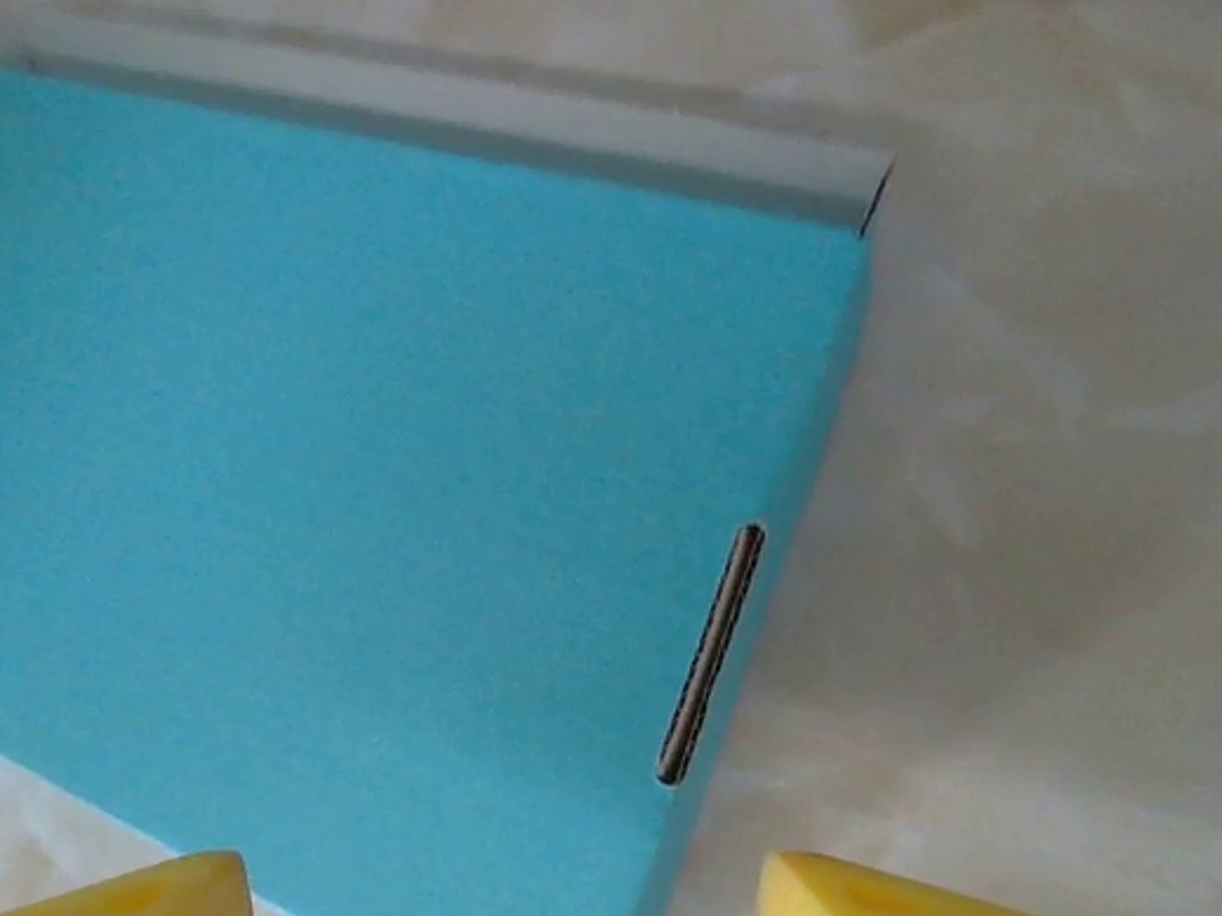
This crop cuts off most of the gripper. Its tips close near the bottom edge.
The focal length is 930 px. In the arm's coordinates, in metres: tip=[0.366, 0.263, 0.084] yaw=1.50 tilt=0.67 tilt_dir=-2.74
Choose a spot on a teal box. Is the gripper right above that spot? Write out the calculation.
Teal box: pixel (314, 458)
Where the gripper would land: (609, 829)
Offset right in the picture ≈ -0.049 m
Offset up in the picture ≈ 0.059 m
Picture right, in the arm's axes = (cos(yaw), sin(yaw)) = (cos(1.50), sin(1.50)) = (0.071, 0.997)
Picture up, in the arm's axes = (-sin(yaw), cos(yaw)) = (-0.997, 0.071)
Move = offset right * picture right + offset up * picture up = -0.049 * (0.071, 0.997) + 0.059 * (-0.997, 0.071) = (-0.062, -0.045) m
Goal = tip + move = (0.366, 0.263) + (-0.062, -0.045) = (0.304, 0.218) m
Distance to move = sqrt((-0.062)^2 + (-0.045)^2) = 0.077 m
Lined up (within 0.02 m)? 0.077 >= 0.02, so no
